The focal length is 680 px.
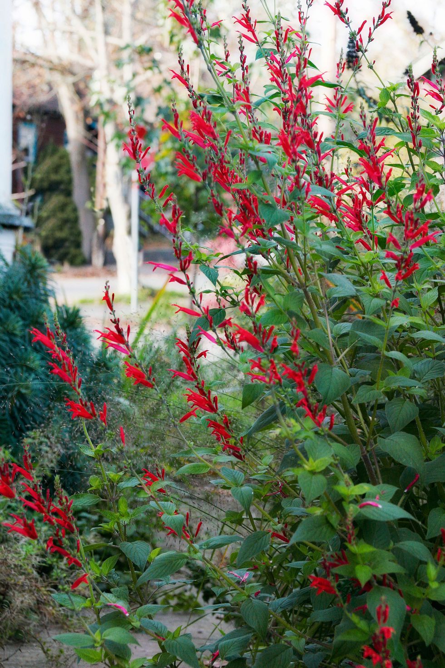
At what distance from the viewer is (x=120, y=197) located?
47.9 feet

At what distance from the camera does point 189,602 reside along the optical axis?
2.86 m

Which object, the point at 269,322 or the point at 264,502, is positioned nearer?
the point at 269,322

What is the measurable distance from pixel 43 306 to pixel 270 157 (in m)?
2.88

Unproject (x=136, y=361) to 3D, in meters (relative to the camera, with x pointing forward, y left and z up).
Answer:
(1.34, 0.17, -0.05)

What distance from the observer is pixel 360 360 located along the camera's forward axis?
1554 mm

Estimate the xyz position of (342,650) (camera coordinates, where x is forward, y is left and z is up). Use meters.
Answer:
(1.26, -0.22, -0.59)

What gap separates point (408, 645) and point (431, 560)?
0.24 meters

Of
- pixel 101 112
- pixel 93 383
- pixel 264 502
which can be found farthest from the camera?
pixel 101 112

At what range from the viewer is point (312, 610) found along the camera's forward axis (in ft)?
5.85

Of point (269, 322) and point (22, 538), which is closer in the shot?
point (269, 322)

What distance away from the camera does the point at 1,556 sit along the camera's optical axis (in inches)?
94.3

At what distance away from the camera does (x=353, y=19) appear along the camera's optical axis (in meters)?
1.76

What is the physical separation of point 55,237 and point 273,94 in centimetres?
2145

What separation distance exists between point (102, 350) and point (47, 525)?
759mm

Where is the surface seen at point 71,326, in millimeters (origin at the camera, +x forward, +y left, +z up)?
(3566, 795, 39)

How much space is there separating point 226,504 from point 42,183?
2166 centimetres

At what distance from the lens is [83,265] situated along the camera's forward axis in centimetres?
2239

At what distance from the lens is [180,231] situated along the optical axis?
1.31 metres

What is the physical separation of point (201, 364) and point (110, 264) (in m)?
20.6

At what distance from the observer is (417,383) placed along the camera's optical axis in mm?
1211

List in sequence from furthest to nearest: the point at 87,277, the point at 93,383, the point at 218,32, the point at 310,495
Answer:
the point at 87,277
the point at 218,32
the point at 93,383
the point at 310,495

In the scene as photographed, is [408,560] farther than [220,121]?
No
